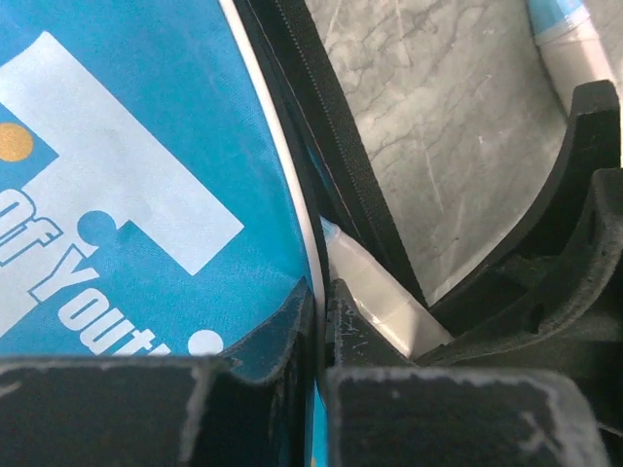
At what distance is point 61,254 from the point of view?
0.469 ft

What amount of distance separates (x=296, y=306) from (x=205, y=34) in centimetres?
9.0

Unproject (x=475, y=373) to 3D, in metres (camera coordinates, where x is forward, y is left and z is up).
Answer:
(0.033, -0.013, -0.011)

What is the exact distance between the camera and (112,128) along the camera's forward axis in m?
0.140

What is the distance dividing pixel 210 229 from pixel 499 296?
0.109 metres

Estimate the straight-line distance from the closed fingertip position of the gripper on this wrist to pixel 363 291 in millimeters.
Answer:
17

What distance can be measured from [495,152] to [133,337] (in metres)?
0.187

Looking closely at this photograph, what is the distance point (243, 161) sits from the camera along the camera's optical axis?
0.143 meters

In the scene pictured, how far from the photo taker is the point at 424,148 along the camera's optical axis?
200 millimetres

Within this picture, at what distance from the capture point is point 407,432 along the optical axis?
0.100 feet

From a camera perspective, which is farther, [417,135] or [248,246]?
[417,135]

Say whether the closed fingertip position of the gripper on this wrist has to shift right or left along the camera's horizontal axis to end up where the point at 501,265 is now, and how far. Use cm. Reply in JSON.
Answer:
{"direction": "right", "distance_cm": 6.5}

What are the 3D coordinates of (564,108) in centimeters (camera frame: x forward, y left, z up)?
(22.2, -14.0, 7.0)

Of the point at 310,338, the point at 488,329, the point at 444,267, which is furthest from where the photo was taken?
the point at 444,267

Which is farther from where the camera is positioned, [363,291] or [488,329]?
[363,291]

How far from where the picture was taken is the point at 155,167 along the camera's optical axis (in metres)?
0.143

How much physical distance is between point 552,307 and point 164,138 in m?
0.126

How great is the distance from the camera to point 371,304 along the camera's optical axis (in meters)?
0.158

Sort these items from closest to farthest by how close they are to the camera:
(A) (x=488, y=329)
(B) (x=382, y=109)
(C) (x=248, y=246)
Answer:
(A) (x=488, y=329), (C) (x=248, y=246), (B) (x=382, y=109)

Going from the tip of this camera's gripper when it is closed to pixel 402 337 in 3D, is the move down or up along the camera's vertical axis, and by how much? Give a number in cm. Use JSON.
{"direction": "down", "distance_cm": 2.2}

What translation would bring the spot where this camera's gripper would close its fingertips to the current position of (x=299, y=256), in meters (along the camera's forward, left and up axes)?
(-0.001, 0.009, 0.010)

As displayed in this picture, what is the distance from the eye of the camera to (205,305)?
150 mm

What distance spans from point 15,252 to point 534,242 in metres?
0.173

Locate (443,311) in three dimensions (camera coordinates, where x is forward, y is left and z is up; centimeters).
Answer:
(17.2, -5.5, -3.3)

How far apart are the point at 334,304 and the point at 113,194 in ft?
0.275

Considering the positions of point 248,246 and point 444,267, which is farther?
point 444,267

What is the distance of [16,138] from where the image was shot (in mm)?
137
